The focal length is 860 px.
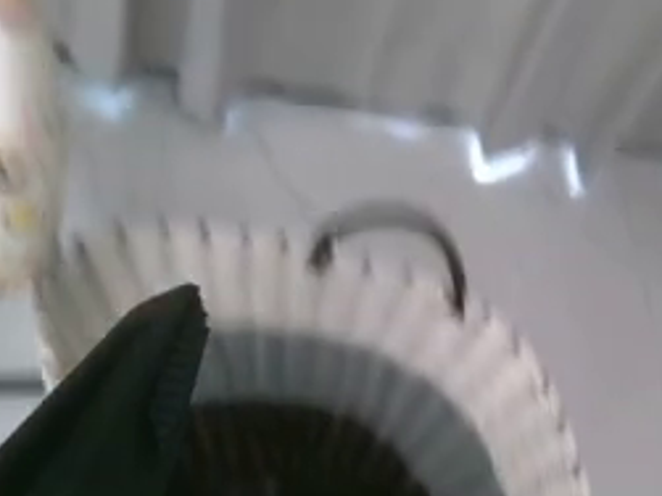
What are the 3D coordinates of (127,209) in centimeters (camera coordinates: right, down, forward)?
(-29.1, -5.3, 132.2)

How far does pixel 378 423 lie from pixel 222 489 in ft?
0.643

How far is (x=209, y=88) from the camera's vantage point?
1387 millimetres

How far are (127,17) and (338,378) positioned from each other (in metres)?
0.703

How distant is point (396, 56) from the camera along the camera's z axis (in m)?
1.429

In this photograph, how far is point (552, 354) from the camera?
1.313 meters

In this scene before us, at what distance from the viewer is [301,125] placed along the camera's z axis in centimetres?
147.9

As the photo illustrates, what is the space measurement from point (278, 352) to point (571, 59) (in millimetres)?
783

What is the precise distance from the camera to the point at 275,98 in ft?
4.908

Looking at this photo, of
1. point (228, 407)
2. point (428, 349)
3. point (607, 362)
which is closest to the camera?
point (428, 349)

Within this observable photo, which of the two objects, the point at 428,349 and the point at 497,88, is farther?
the point at 497,88

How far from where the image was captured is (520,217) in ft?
4.798

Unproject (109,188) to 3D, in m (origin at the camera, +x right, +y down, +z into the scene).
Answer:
(-0.319, -0.084, 1.333)

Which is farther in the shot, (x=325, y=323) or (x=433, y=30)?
(x=433, y=30)

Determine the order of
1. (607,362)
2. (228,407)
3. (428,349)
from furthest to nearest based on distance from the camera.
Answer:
(607,362)
(228,407)
(428,349)

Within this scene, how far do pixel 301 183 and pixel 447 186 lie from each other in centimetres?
25.2

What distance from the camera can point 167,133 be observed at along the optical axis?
4.644 ft

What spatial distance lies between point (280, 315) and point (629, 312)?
75.6cm

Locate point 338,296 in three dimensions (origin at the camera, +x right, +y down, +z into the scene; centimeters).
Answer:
(1.1, 4.8, 82.8)

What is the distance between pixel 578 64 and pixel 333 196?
0.467 meters

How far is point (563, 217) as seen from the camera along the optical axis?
1.479 meters

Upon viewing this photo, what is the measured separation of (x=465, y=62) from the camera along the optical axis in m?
1.432
